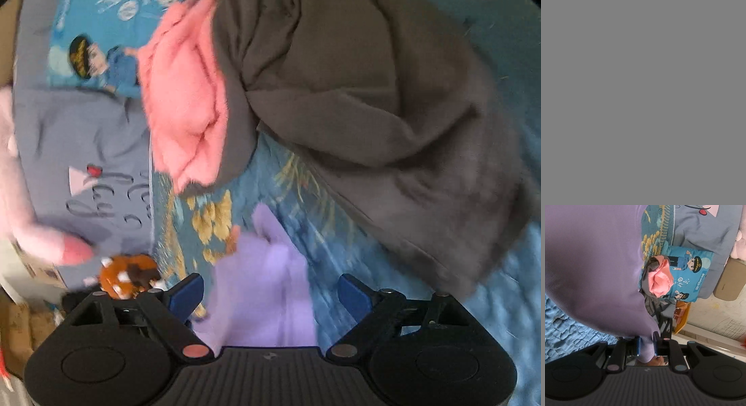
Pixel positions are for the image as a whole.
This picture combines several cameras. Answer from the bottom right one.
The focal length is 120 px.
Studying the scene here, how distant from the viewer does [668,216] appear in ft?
1.396

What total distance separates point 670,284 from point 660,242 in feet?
0.674

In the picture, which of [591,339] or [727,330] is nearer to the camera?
[591,339]

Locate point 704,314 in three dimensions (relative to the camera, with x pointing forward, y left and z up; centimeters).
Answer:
(119.9, -67.1, -9.9)

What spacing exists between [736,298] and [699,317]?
51.4 centimetres

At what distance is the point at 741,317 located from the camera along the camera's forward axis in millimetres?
997

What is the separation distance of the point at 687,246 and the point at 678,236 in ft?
0.254

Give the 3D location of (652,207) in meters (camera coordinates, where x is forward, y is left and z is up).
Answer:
(0.265, -0.021, 0.307)

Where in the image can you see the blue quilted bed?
(546, 316)

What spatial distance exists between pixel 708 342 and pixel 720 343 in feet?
0.571

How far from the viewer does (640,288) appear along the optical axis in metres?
0.433

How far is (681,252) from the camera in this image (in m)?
0.564

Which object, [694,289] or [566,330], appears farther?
[694,289]

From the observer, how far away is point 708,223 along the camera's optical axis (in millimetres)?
469

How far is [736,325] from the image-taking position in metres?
1.083

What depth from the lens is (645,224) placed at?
273 millimetres

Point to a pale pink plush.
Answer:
[744,239]

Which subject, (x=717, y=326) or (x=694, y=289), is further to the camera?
(x=717, y=326)

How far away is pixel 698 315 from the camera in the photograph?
1247mm
